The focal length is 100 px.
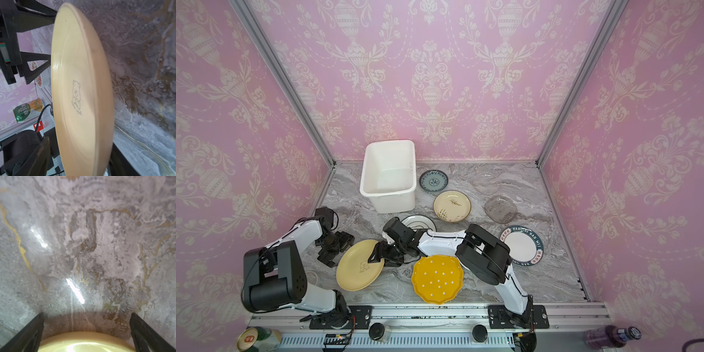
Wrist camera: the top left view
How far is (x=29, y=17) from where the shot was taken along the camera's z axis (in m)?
0.100

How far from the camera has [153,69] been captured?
93 millimetres

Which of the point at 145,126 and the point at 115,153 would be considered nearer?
the point at 115,153

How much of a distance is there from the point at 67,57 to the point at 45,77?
5.91 inches

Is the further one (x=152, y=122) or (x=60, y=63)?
(x=60, y=63)

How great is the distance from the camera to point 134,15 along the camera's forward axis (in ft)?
0.295

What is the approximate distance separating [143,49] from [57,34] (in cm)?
11.5

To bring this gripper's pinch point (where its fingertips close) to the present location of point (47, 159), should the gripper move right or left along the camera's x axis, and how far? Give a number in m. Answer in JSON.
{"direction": "left", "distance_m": 0.023}

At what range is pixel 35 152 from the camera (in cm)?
7.1

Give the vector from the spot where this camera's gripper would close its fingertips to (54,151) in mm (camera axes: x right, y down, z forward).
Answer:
(-73, 97, 140)

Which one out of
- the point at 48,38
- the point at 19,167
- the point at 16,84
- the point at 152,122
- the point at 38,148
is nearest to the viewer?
the point at 38,148

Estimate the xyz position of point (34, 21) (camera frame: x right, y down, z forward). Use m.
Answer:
(-0.064, -0.073, 0.108)

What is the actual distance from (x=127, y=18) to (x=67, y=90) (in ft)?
0.431

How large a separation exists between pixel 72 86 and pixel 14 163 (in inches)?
6.99

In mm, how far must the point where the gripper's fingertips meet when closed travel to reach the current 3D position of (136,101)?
74

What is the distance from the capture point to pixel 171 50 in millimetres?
81

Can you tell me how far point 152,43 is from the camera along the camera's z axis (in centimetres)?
8.8

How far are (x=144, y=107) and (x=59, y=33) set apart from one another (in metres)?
0.137

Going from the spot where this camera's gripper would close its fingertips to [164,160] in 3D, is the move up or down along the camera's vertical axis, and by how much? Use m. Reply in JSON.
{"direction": "down", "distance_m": 0.020}

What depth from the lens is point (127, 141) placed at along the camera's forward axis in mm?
139

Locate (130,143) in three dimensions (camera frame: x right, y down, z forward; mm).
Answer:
(53, 67, 137)

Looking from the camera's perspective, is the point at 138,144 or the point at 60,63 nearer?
the point at 138,144

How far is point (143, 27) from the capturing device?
0.088 metres

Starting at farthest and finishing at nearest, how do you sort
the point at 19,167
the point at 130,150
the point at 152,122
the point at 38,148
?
the point at 19,167
the point at 130,150
the point at 152,122
the point at 38,148

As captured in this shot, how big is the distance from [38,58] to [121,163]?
215mm

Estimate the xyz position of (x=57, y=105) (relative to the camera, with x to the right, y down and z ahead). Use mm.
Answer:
(-65, 35, 200)

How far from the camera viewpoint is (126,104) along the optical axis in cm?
12.4
